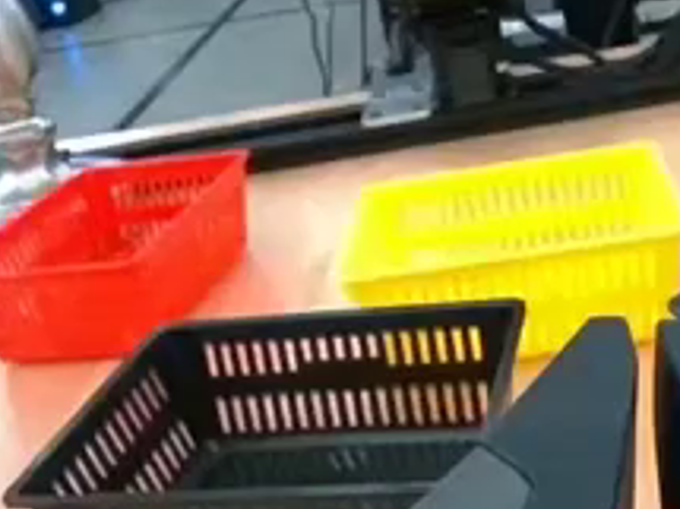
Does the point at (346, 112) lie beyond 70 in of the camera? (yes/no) no
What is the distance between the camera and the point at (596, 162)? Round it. 50 cm
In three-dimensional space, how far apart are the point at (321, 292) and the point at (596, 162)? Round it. 16 cm
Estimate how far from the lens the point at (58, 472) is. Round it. 38 cm
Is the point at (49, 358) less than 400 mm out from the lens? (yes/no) no
